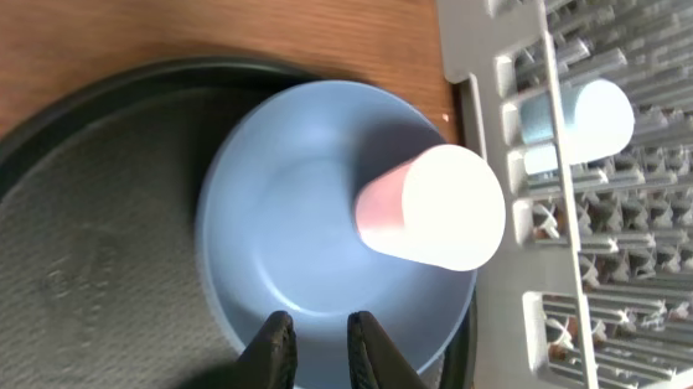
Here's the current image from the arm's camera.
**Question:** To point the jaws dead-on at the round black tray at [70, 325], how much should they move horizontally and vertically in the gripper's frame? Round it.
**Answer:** 6 in left / 4 in down

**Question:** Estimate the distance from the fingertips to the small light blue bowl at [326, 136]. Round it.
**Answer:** 9 in

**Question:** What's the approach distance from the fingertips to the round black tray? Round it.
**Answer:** 4 in

